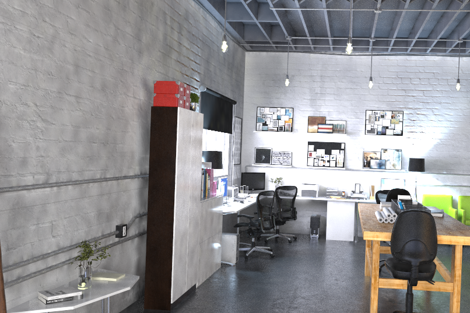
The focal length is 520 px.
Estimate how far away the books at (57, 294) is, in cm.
366.7
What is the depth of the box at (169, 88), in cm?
529.8
